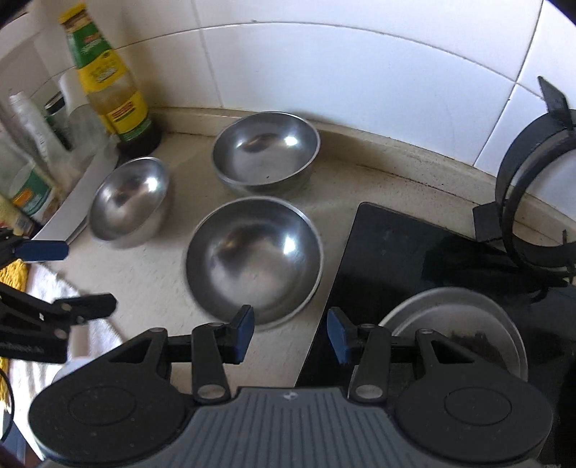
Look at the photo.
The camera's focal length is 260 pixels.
Estimate the camera's range to the spot at [481, 93]. Answer in metres. Just the number. -> 0.179
Give me the direct distance from the spot at [481, 93] to the spot at [291, 180]. Answer in metres. Just the number. -> 0.222
Find the real distance, not the image one, between the spot at [84, 94] and the spot at [467, 102]. Answer in metres. Just the number. -> 0.537
What is the distance between the camera and the spot at [291, 180]? Answer in metres. Just the number. -> 0.257
